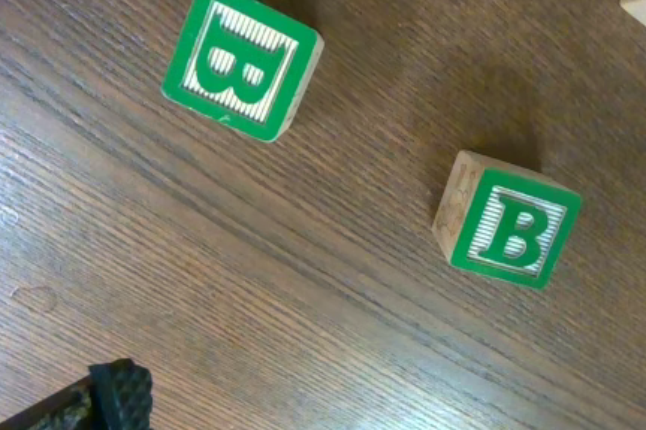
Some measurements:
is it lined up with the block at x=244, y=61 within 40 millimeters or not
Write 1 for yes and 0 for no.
0
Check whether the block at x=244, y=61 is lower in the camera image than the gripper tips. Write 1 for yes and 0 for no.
0
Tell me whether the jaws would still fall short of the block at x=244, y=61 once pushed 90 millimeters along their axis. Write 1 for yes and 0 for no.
0
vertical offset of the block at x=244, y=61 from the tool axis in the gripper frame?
up: 53 millimeters
